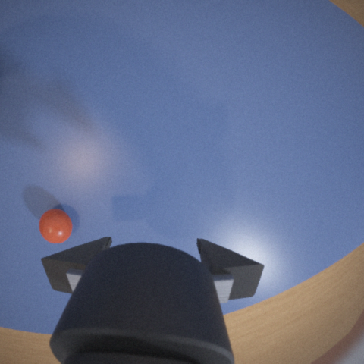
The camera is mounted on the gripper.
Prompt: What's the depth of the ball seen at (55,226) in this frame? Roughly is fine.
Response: 18cm

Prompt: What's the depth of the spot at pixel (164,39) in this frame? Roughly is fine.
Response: 20cm

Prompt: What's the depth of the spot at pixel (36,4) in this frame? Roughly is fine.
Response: 14cm

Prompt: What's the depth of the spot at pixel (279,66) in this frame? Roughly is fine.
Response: 24cm

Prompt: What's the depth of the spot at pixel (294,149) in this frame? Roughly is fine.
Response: 27cm

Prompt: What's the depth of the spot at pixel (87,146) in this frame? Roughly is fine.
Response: 20cm

